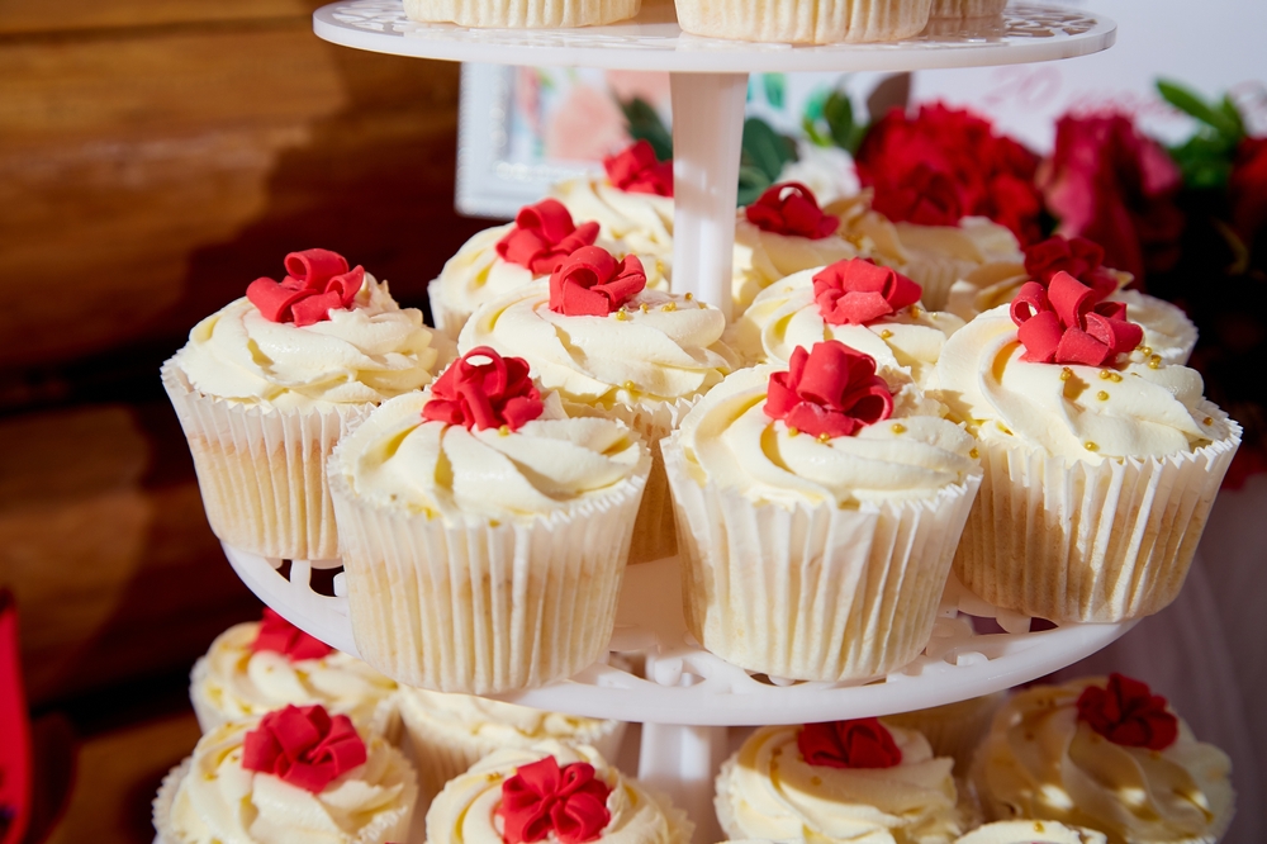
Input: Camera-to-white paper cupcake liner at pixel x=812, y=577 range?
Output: About 37.6 centimeters.
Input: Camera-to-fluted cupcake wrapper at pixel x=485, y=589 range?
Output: About 37.0 centimeters.
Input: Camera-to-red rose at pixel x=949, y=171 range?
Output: About 60.7 centimeters.
